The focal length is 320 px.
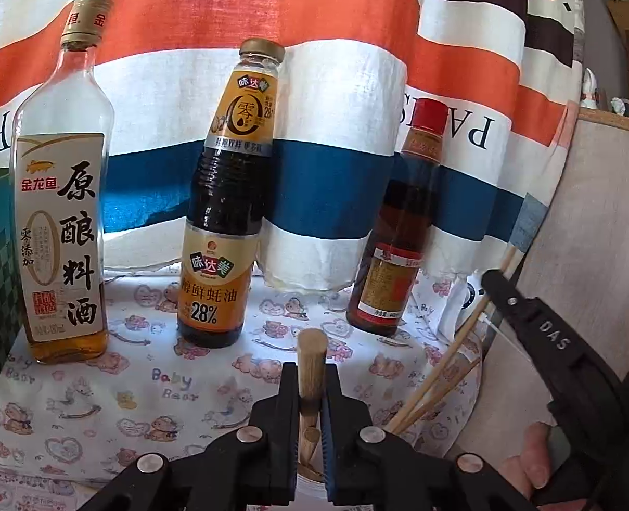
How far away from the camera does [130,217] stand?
226 millimetres

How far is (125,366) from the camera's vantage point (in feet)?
0.641

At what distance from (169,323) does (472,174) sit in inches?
12.85

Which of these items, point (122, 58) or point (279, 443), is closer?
point (279, 443)

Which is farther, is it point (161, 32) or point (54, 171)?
point (161, 32)

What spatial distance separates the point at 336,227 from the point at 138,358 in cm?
17.9

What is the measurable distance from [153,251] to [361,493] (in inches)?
9.98

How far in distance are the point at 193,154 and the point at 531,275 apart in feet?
1.279

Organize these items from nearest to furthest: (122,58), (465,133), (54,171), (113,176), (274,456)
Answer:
(274,456)
(54,171)
(122,58)
(113,176)
(465,133)

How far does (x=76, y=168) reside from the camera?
0.478 ft

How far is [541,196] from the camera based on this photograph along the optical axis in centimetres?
30.6

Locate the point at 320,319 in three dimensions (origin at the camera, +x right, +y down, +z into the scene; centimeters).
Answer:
(0.6, 6.9, 33.9)

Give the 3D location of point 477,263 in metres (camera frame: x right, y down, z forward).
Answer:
(0.219, 0.006, 0.389)

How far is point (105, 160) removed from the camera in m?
0.165

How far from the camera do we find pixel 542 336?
4.66 inches

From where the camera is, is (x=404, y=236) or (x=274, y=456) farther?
(x=404, y=236)

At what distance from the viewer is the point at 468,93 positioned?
0.270 meters

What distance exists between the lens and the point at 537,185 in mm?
310

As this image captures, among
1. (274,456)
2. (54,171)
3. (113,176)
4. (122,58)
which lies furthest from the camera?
(113,176)

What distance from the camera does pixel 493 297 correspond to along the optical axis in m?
0.191

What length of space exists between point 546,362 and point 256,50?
254 mm

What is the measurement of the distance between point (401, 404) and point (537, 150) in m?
0.356

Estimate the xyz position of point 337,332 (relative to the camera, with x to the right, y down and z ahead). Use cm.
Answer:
(2.4, 7.9, 32.0)
